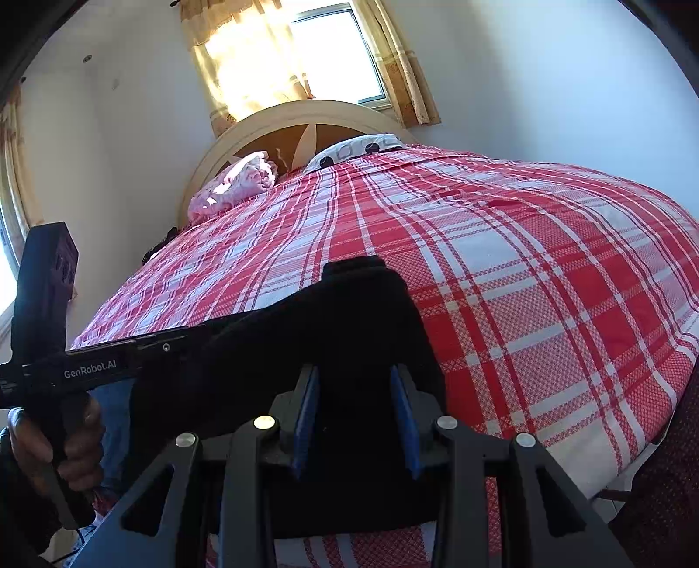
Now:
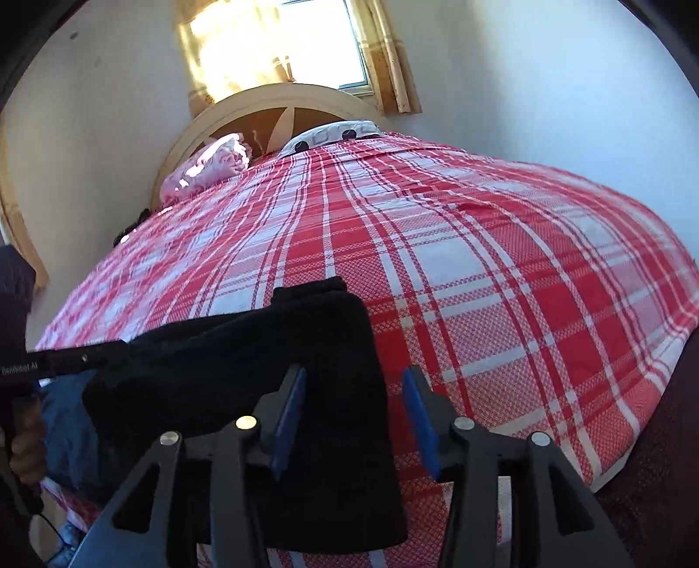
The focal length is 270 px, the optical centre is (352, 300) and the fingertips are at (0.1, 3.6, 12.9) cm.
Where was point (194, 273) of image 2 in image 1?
[233, 278]
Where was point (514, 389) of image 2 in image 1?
[557, 363]
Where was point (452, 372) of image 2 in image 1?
[498, 349]
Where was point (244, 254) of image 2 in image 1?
[284, 257]
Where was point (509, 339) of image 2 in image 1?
[548, 316]
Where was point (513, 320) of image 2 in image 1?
[549, 299]
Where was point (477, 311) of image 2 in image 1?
[516, 293]
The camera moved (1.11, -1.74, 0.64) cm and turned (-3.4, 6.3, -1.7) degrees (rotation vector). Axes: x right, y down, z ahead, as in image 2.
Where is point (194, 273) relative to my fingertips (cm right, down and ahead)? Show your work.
In image 1: (233, 278)
Lens distortion: too large to triangulate
Depth by eye ≈ 28.3 cm
Right of the camera ≈ -19.0 cm
Down from the camera ≈ -3.3 cm
Offset = (right, down, depth) - fingertips = (-19.0, -3.3, 28.3) - (0.1, 3.6, 12.9) = (-19.1, -6.9, 15.4) cm
Between the fingers? no
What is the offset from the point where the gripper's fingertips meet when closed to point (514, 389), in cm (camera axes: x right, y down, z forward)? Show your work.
In image 1: (557, 363)
Lens distortion: significant, but it mostly cancels in the depth
With the camera's turn undone = (557, 363) rotated by (3.4, -6.3, 1.7) degrees = (510, 348)
Parallax in y = 348 - 389 = -41 px
Pixels from centre = 348 - 300 = 48 px
Depth = (focal length × move down - pixels from centre × move ahead) / parallax = (270 × (-1.74) - 48 × 0.64) / (-41) = (-469.8 - 30.72) / (-41) = -500.52 / (-41) = 12.2 cm
Right of the camera ≈ 8.8 cm
Down from the camera ≈ 4.8 cm
Offset = (right, down, depth) - fingertips = (8.8, 4.8, 12.2) - (0.1, 3.6, 12.9) = (8.7, 1.2, -0.7) cm
Between the fingers? no
